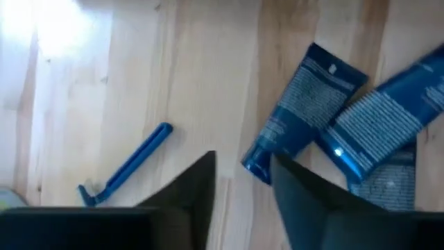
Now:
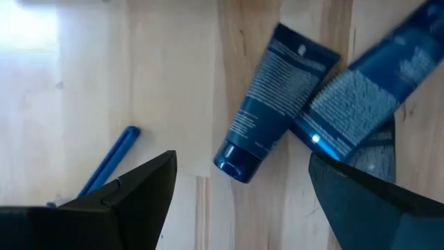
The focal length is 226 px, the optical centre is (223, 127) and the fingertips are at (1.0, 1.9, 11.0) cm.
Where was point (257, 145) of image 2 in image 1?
[284, 151]
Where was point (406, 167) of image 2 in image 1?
[426, 188]
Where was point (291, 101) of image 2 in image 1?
[319, 114]
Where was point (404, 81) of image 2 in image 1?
[429, 106]
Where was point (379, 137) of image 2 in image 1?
[400, 157]
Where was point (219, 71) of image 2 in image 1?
[253, 81]
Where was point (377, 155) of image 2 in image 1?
[397, 173]
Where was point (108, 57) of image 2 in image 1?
[152, 59]
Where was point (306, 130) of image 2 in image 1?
[330, 142]
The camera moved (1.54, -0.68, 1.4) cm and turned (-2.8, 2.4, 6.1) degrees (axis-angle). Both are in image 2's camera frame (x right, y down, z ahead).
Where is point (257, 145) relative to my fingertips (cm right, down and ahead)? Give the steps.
Match in image 1: (284, 151)
Lens distortion: small
Without the rotation = (284, 151) rotated by (2.8, -2.4, -6.1) degrees = (275, 134)
Parallax in x = 275 - 257 = 18 px
Pixels from centre = 275 - 223 = 52 px
Depth = (focal length * move right - pixels from centre * move ahead) / parallax = (226 * 1.54 - 52 * 1.4) / 18 = (348.04 - 72.8) / 18 = 275.24 / 18 = 15.3 cm
Right of the camera = (x - centre x) * depth / focal length = (257 - 223) * 15.3 / 226 = 2.3 cm
Down from the camera = (y - centre y) * depth / focal length = (145 - 127) * 15.3 / 226 = 1.2 cm
Offset = (right, down, depth) - fingertips = (2.3, 1.2, 15.3) - (1.0, 1.9, 11.0) = (1.3, -0.7, 4.3) cm
Between the fingers? no
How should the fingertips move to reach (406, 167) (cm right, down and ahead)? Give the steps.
Match in image 1: (426, 188)
Lens distortion: small
Without the rotation = (426, 188) rotated by (2.8, -2.4, -6.1) degrees = (412, 154)
Parallax in y = 154 - 167 = -13 px
Pixels from centre = 154 - 127 = 27 px
Depth = (focal length * move down - pixels from centre * move ahead) / parallax = (226 * (-0.68) - 27 * 1.4) / (-13) = (-153.68 - 37.8) / (-13) = -191.48 / (-13) = 14.7 cm
Right of the camera ≈ 12.1 cm
Down from the camera ≈ 2.7 cm
Offset = (right, down, depth) - fingertips = (12.1, 2.7, 14.7) - (1.0, 1.9, 11.0) = (11.1, 0.8, 3.7) cm
Between the fingers? no
